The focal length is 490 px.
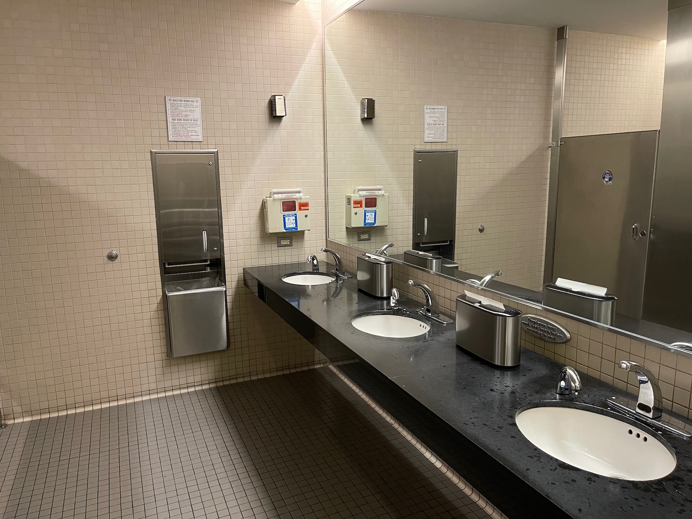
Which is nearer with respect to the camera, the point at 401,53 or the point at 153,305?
the point at 401,53

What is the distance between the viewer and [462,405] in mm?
1445

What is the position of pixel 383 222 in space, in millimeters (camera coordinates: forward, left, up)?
(2973, -224, 220)

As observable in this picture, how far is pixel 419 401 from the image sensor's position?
4.83 feet

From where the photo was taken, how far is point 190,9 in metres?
2.98

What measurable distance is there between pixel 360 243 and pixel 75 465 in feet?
6.55

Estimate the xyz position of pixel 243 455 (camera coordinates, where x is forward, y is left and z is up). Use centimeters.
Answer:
(257, 54, -102)

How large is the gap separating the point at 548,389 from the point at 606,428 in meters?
0.20

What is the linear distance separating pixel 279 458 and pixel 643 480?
5.94ft

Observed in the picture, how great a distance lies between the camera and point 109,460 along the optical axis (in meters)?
2.57

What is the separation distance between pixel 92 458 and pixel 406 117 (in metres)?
2.43

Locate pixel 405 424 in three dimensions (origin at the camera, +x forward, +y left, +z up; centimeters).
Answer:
(168, -20, -56)

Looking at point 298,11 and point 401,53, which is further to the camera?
point 298,11

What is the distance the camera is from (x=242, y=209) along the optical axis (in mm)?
3316

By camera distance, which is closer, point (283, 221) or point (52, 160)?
point (52, 160)

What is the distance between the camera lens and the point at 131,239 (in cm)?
305

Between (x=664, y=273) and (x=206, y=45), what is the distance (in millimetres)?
2782

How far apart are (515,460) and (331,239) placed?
2.51 m

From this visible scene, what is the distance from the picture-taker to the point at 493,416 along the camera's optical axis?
1.38 m

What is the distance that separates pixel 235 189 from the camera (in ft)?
10.7

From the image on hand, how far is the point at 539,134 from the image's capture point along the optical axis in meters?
1.70
